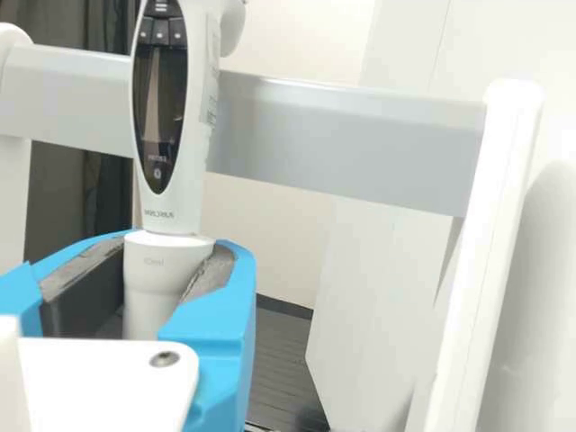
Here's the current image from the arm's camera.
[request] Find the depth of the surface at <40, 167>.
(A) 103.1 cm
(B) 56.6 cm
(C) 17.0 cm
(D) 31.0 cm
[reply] A
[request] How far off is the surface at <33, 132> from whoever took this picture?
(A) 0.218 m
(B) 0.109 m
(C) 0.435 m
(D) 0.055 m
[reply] A
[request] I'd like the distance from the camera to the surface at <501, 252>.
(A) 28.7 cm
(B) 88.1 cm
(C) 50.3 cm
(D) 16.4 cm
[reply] D
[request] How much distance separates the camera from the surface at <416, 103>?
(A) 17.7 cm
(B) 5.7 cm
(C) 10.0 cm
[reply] A
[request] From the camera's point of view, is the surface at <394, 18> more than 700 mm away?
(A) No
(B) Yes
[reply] A
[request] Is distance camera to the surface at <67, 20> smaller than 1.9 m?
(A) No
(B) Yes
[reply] B
